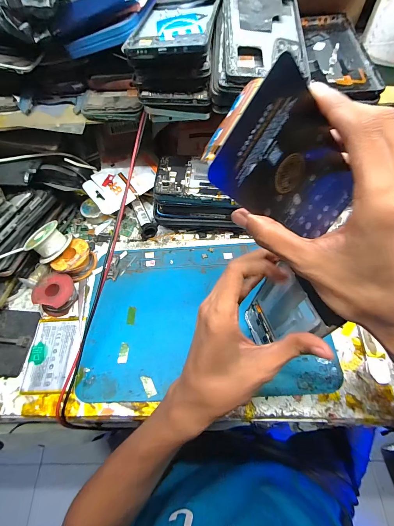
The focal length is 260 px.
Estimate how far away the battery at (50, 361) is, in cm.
31.8
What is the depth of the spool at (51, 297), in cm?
34.5
